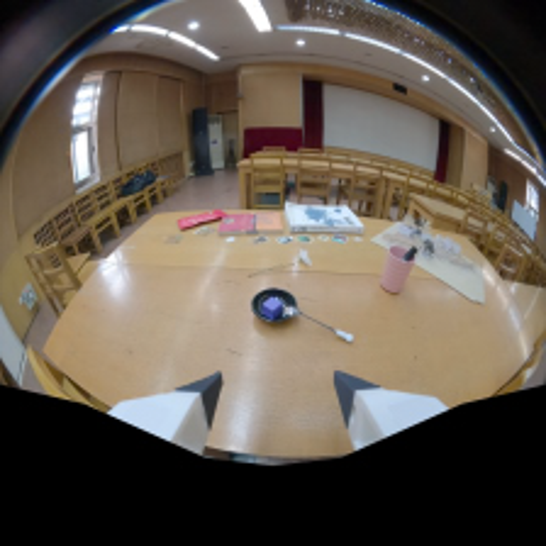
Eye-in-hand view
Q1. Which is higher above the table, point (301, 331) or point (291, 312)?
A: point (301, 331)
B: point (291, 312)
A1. B: point (291, 312)

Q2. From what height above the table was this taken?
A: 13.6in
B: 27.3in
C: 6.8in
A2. A: 13.6in

